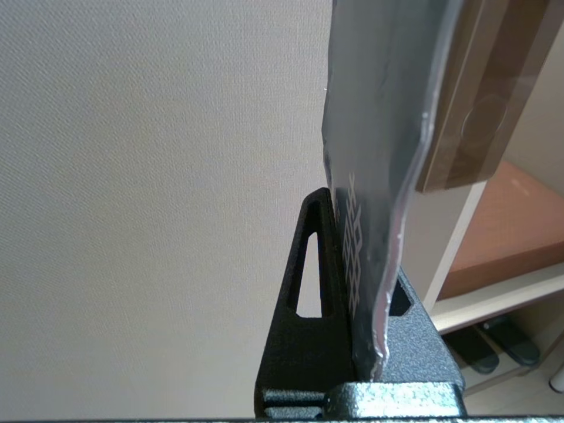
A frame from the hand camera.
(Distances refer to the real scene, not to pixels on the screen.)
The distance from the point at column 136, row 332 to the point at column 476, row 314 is 25.5 inches.
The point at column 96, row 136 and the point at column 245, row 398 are 11.6 inches apart.
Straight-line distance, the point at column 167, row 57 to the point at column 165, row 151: 1.8 inches.
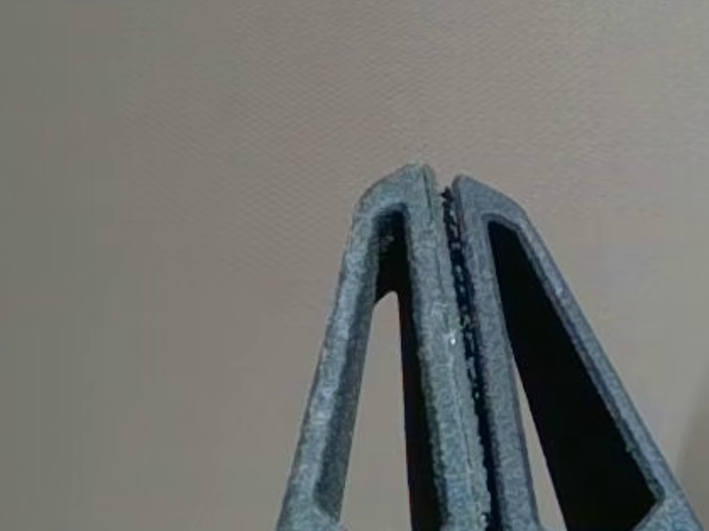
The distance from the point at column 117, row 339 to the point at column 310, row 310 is 3.6 inches.
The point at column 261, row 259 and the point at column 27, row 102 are 4.7 inches apart.
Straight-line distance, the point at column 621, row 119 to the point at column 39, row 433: 12.4 inches.
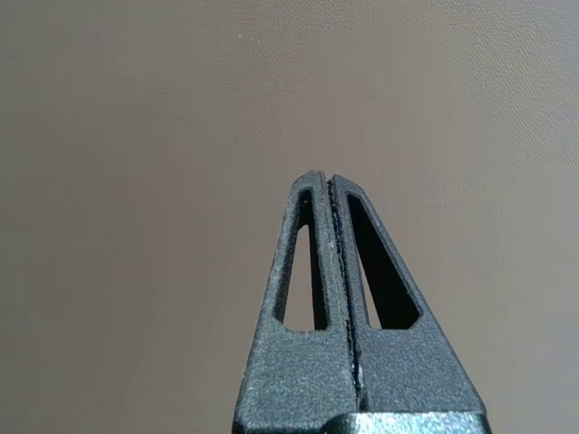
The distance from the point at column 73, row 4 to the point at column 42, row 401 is 15.4 inches.
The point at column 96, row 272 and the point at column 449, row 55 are 11.8 inches apart.
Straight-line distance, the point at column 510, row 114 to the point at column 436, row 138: 1.7 inches.
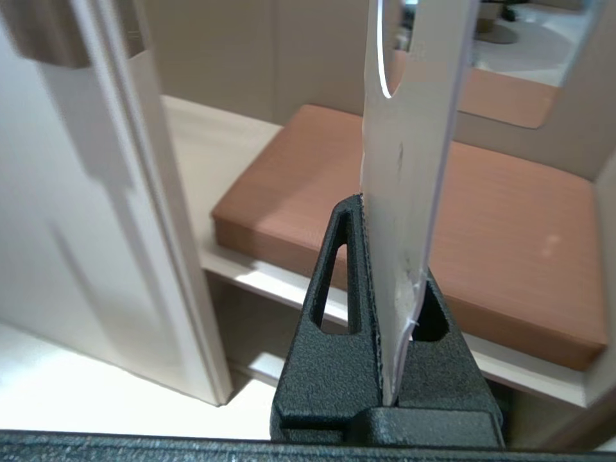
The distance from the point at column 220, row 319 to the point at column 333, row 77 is 26.1 inches.
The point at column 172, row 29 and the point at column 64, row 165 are 24.6 inches apart.
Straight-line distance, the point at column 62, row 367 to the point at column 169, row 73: 31.9 inches.
